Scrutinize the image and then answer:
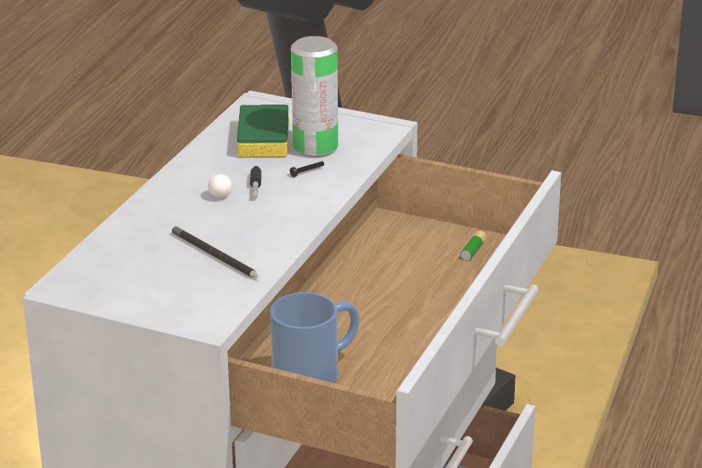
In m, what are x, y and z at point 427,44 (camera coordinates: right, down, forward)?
(0.222, -0.550, 5.267)

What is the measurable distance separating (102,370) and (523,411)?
0.64 meters

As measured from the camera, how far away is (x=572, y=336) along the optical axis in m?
2.63

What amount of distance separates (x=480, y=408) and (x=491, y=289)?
0.42m

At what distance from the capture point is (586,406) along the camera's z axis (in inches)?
97.58

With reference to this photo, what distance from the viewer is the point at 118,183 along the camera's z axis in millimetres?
3032

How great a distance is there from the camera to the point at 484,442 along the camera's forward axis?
2340mm

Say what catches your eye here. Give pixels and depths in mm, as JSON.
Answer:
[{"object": "plug", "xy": [255, 180], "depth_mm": 2043}, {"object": "sponge", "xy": [262, 131], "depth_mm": 2114}]

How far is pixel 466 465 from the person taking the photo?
2337 mm

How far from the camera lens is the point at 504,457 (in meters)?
2.20

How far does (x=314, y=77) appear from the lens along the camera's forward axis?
2.06 metres

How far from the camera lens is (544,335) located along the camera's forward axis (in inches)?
103.61

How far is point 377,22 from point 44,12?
101.1cm

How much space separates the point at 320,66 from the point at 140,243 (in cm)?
29.7

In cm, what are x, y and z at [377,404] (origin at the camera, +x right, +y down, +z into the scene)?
(2.6, 16.6, 175.8)

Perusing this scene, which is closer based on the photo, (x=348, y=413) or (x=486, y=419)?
(x=348, y=413)

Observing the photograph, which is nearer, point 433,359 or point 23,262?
point 433,359

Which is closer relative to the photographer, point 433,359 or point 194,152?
point 433,359
